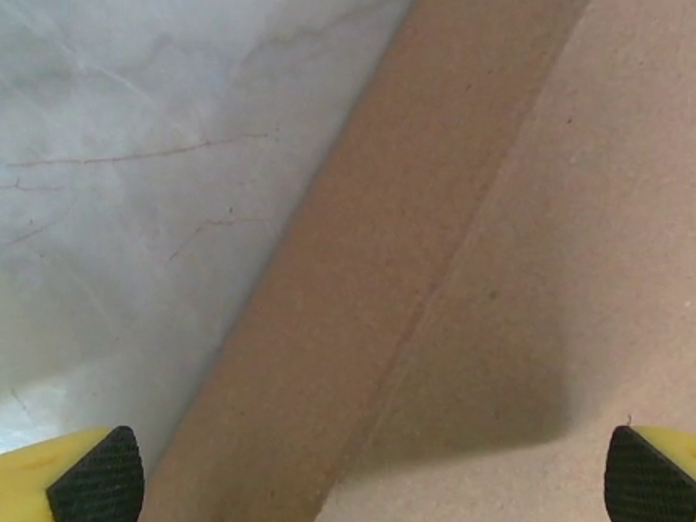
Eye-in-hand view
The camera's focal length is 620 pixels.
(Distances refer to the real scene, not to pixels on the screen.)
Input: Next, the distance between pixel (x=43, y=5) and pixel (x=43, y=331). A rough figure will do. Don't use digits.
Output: Five centimetres.
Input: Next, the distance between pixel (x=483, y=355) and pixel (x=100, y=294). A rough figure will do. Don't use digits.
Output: Six centimetres.
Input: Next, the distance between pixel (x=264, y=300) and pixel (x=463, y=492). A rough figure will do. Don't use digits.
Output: Five centimetres.
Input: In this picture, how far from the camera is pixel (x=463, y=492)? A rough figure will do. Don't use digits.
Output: Ten centimetres.
